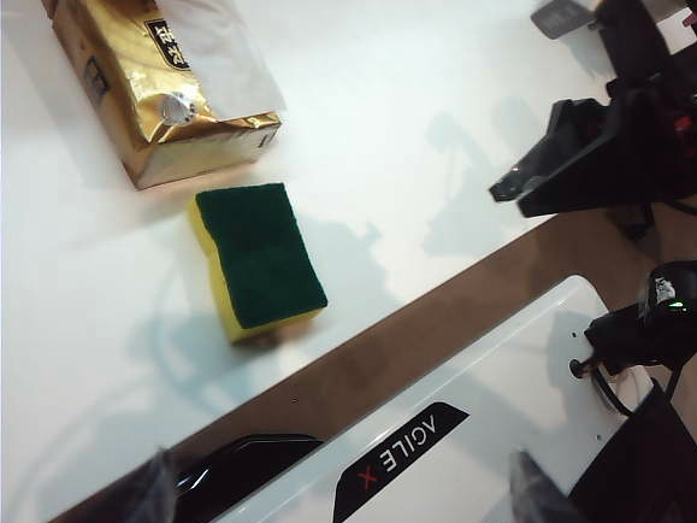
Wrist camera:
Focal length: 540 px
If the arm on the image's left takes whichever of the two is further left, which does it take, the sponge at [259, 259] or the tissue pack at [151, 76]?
The tissue pack
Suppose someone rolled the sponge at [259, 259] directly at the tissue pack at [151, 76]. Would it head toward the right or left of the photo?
Left
